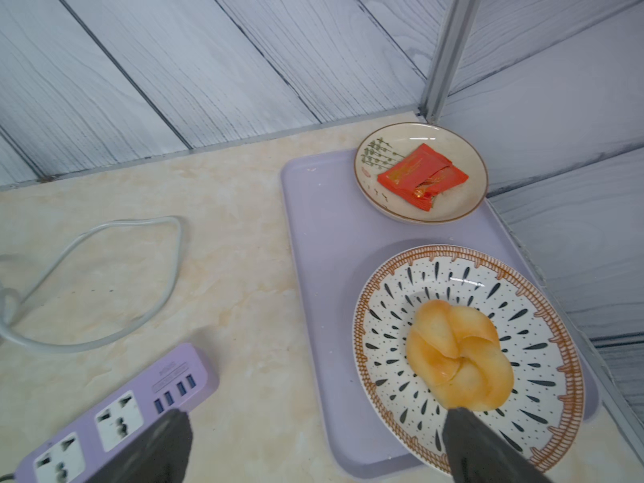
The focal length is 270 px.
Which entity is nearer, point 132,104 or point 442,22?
point 132,104

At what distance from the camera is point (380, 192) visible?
38.3 centimetres

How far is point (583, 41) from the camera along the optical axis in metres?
0.306

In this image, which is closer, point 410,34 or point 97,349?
point 97,349

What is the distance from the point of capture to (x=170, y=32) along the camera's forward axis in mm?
355

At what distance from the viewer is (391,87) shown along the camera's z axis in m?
0.471

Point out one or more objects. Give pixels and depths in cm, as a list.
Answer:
- strip (119, 417): 22.4 cm

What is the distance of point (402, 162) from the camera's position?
0.402m

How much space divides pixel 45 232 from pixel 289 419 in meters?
0.402

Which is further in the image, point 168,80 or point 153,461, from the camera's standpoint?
point 168,80

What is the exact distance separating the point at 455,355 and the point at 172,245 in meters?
0.346

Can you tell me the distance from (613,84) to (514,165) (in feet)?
0.400

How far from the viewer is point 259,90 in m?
0.420

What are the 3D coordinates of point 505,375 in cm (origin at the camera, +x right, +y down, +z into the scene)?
(15.3, 10.5, 22.5)

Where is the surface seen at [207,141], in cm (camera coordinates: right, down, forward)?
(-19.0, -15.2, 45.0)

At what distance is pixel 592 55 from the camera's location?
0.302 meters

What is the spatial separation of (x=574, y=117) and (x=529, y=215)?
0.120 meters

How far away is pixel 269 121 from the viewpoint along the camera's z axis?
1.495 ft
